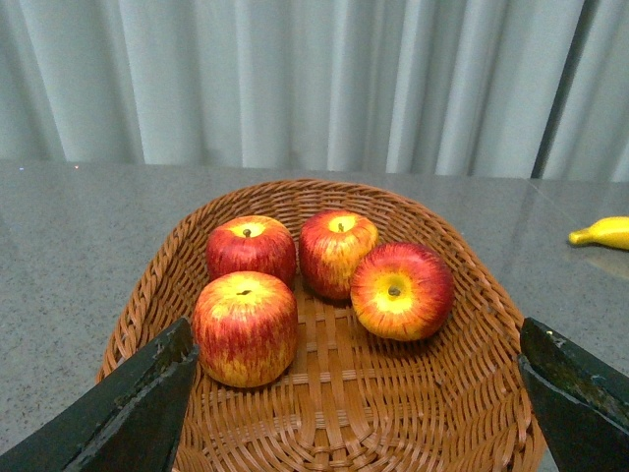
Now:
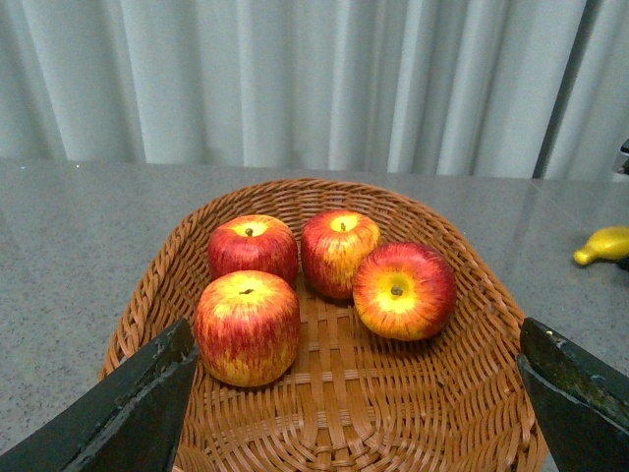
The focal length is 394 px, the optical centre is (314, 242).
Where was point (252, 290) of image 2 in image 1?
[249, 291]
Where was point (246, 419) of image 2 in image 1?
[243, 420]
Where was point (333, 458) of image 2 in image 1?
[331, 459]
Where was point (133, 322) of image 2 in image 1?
[130, 323]
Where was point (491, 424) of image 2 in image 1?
[488, 424]
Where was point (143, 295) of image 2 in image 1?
[141, 296]
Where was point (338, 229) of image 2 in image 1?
[336, 230]
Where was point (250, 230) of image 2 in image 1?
[248, 231]
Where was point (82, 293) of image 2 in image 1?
[80, 294]
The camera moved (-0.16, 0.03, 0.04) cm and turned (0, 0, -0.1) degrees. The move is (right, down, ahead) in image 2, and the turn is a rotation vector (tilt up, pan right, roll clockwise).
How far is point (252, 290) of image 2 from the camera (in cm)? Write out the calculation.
In image 1: (249, 291)
Lens distortion: small
Corrected for the turn = (249, 291) rotated by (0, 0, 0.1) degrees = (249, 291)
Shift in x = 249 - 252 = -3 px, too small to triangulate
Estimated depth ~ 24.6 cm
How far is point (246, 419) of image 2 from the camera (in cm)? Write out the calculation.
In image 1: (243, 420)
Lens distortion: small
Corrected for the turn = (243, 420) rotated by (0, 0, 0.1) degrees = (243, 420)
Shift in x = 243 - 246 = -3 px, too small to triangulate
Estimated depth ~ 23.5 cm
